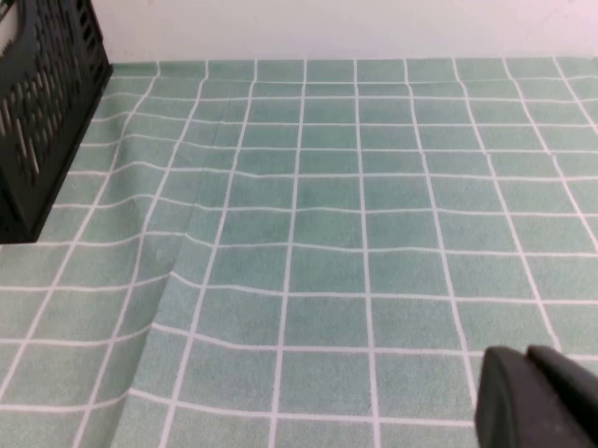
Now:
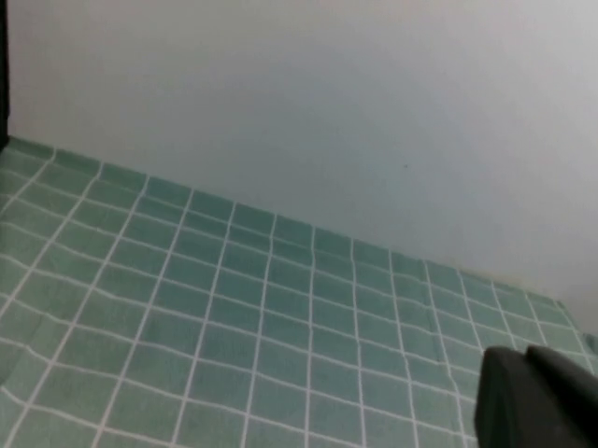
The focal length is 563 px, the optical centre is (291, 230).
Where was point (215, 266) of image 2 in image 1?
[353, 124]
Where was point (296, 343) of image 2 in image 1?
[474, 172]
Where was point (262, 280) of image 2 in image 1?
[410, 124]
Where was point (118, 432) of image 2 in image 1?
[304, 293]
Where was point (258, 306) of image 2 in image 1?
[415, 149]
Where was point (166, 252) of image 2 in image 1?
[297, 125]
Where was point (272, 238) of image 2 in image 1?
[408, 83]
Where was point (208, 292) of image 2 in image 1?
[355, 149]
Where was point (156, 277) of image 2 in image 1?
[294, 149]
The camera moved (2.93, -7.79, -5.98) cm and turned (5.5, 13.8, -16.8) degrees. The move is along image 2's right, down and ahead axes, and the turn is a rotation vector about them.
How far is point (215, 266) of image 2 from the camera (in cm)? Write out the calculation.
Same point in image 1: (353, 124)
Lens distortion: small
Corrected for the turn = (353, 124) rotated by (-5.5, -13.8, 16.8) degrees = (238, 181)
Parallax in y = 181 - 266 = -85 px
Pixels from centre = 181 - 230 = -49 px
Depth = (focal length · move down - pixels from centre · move ahead) / parallax = (563 · (-7.79) - (-49) · (-5.98)) / (-85) = (-4385.77 - 293.02) / (-85) = -4678.79 / (-85) = 55.0 cm
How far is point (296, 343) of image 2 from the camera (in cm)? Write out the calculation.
Same point in image 1: (474, 172)
Lens distortion: small
Corrected for the turn = (474, 172) rotated by (-5.5, -13.8, 16.8) degrees = (335, 261)
Parallax in y = 261 - 343 = -82 px
Pixels from centre = 261 - 230 = 31 px
Depth = (focal length · move down - pixels from centre · move ahead) / parallax = (563 · (-7.79) - 31 · (-5.98)) / (-82) = (-4385.77 - (-185.38)) / (-82) = -4200.39 / (-82) = 51.2 cm
